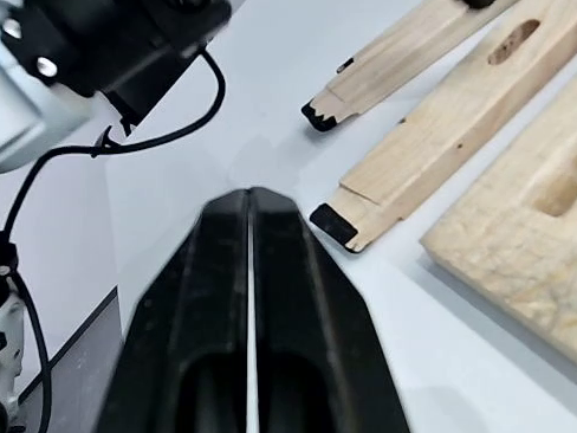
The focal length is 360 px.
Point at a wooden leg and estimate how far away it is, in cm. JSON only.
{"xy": [556, 18], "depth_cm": 16.5}
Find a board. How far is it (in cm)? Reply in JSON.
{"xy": [524, 237], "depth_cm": 12.2}
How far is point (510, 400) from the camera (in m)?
0.12
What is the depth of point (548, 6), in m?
0.17
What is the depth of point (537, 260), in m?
0.12
